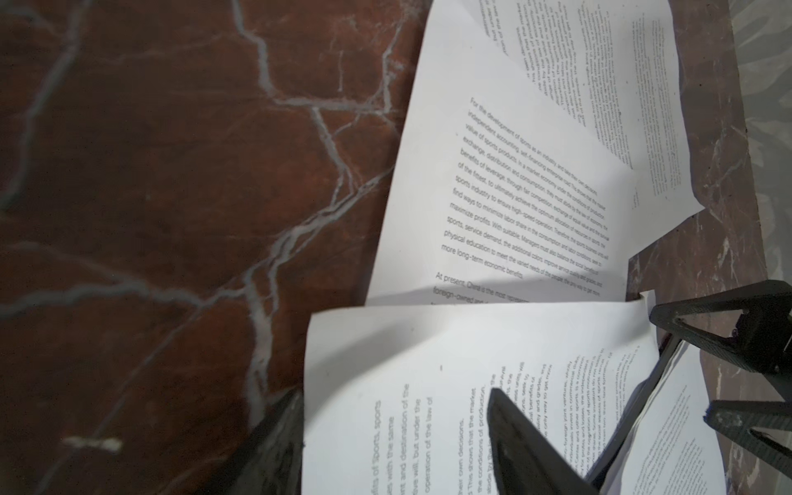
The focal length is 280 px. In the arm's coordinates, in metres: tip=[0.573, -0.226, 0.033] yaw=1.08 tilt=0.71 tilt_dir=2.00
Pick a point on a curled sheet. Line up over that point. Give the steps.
Curled sheet: pixel (427, 363)
Spot straight below the gripper: (371, 387)
Offset right in the picture ≈ 0.026 m
Offset up in the picture ≈ 0.005 m
Picture right, in the arm's axes = (cos(yaw), sin(yaw)) = (cos(1.08), sin(1.08)) = (0.471, 0.882)
Picture up, in the arm's axes = (-sin(yaw), cos(yaw)) = (-0.882, 0.471)
Move = offset right × picture right + offset up × picture up = 0.026 × (0.471, 0.882) + 0.005 × (-0.882, 0.471) = (0.008, 0.025) m
New position = tip + move = (0.573, -0.226) + (0.008, 0.025) = (0.581, -0.201) m
Length of the move = √(0.008² + 0.025²) = 0.026 m
Lined up already (within 0.02 m)? 0.026 ≥ 0.02, so no
